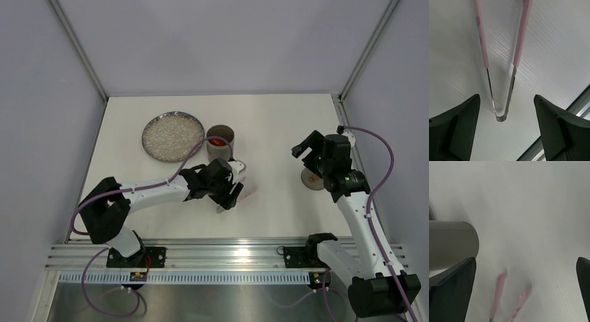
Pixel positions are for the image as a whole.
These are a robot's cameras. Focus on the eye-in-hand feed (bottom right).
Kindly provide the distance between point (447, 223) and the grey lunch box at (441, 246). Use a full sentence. The real-world distance between point (447, 223) and the grey lunch box at (441, 246) is approximately 6.4 cm.
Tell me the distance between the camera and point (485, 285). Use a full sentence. The image puts point (485, 285) at a depth of 44.3 cm.
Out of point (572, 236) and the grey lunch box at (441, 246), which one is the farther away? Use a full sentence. Between point (572, 236) and the grey lunch box at (441, 246), the greater distance from the camera belongs to the grey lunch box at (441, 246).
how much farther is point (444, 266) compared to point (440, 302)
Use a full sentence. Relative to the camera, point (444, 266) is deeper than point (440, 302) by 30.8 cm.
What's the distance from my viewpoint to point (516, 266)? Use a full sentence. The camera's distance to point (516, 266) comes out to 39.3 cm.
